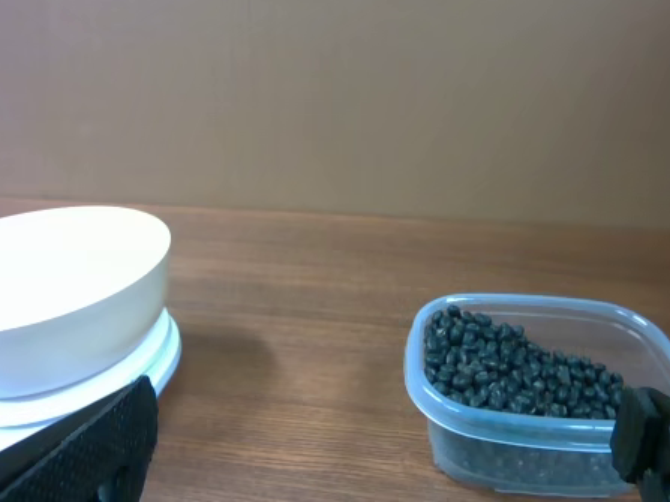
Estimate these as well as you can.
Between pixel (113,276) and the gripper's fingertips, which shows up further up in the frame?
pixel (113,276)
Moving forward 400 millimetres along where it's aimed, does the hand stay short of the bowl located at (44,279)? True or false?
false
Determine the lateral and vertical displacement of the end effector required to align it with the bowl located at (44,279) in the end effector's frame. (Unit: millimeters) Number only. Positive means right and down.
[-272, 117]
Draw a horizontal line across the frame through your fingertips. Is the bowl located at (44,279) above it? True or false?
true
